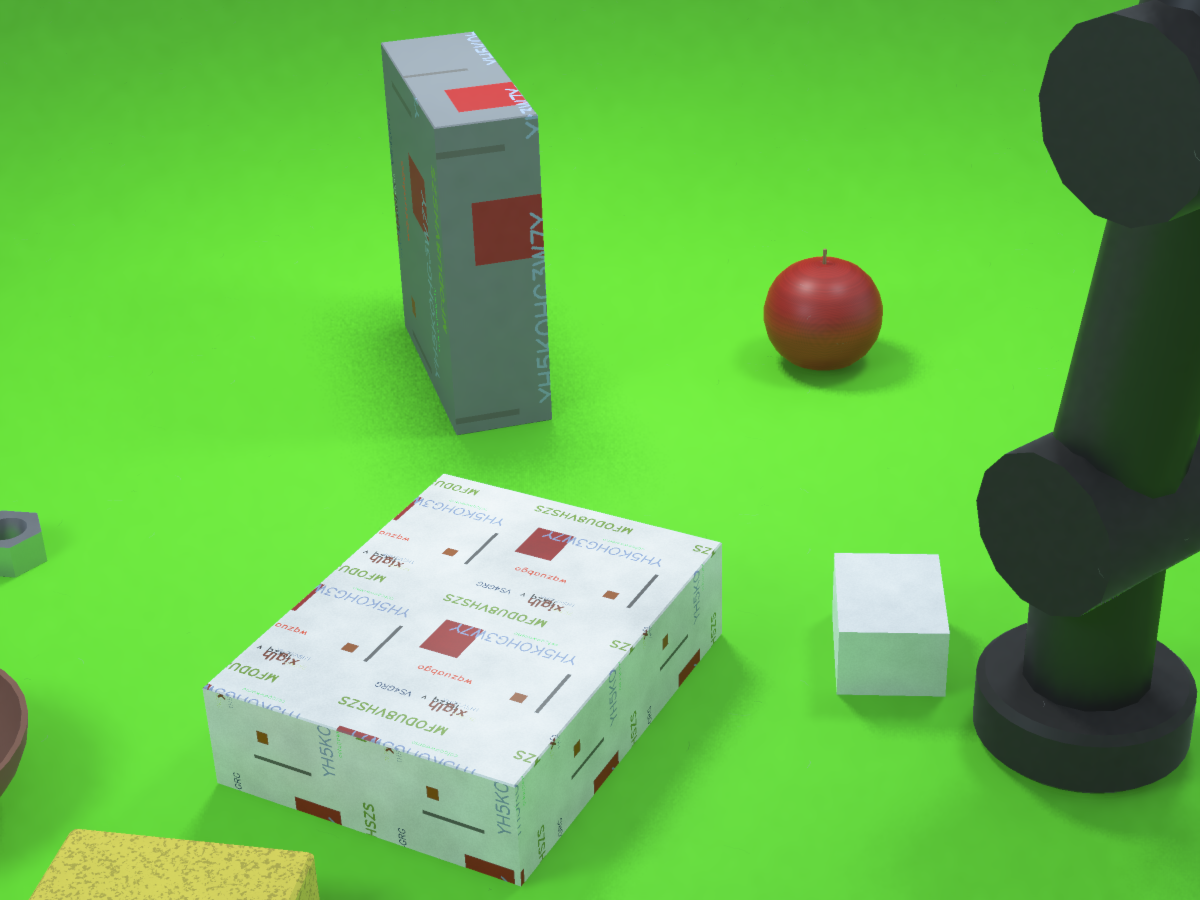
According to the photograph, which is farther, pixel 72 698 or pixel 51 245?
pixel 51 245

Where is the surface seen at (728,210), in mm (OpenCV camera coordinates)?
(102, -189, 1582)

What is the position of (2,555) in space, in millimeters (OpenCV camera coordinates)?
(-341, 60, 1143)

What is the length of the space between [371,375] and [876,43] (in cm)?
78.4

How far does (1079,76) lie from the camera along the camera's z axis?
751 mm

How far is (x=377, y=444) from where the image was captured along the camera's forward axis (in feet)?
4.174

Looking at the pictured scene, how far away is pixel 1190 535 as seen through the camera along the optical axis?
3.000 feet

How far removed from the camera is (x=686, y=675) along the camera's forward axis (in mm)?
1045

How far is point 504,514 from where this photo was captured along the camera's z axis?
3.548 feet

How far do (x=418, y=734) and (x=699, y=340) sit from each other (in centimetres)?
53.4

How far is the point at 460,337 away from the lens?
124.6cm

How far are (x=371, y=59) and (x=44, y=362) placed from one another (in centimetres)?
64.6

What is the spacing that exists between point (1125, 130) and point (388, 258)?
33.71 inches

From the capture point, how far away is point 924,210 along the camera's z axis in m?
1.570

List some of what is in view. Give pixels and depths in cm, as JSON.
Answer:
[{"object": "block", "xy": [889, 625], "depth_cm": 101.5}]

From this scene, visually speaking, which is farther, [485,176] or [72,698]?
[485,176]

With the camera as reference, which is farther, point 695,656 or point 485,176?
point 485,176

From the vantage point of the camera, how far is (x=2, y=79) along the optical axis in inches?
75.00
